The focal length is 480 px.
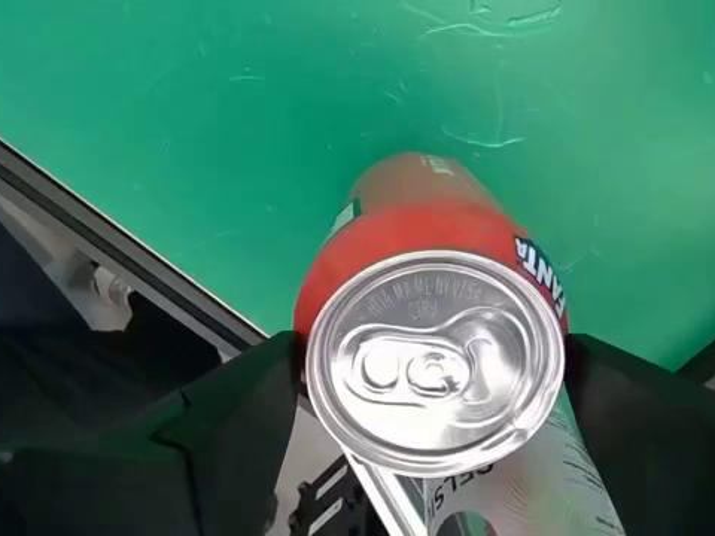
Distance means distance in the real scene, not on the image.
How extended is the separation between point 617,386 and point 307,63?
5.87 inches

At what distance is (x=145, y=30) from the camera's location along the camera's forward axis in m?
0.18

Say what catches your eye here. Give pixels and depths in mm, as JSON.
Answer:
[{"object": "smooth orange can", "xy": [432, 319], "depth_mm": 96}]

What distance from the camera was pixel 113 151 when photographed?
0.632 feet

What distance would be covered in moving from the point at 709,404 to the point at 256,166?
0.541 ft

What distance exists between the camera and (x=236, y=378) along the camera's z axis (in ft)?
0.26

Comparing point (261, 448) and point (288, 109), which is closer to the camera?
point (261, 448)

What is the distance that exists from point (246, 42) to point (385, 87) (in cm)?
5.2

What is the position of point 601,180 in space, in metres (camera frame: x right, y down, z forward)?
(0.096, -0.034, 0.184)

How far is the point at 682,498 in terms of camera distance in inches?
2.63

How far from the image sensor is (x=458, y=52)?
0.566ft

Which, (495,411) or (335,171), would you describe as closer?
(495,411)

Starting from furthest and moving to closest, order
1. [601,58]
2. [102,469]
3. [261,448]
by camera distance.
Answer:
1. [601,58]
2. [261,448]
3. [102,469]

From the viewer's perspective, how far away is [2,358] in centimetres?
36.7

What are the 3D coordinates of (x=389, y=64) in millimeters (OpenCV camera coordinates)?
(12, -74, 176)

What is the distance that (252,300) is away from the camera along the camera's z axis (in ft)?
0.70

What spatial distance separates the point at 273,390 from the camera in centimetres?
8.9
